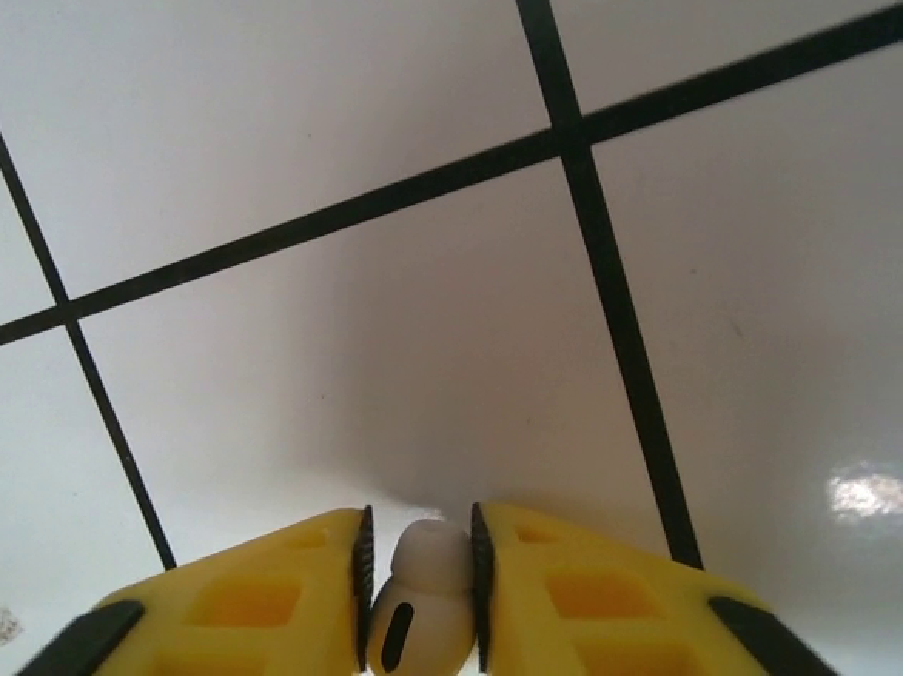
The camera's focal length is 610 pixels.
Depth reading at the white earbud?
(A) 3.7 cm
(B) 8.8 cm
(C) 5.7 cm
B

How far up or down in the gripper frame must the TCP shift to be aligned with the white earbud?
down 0.8 cm

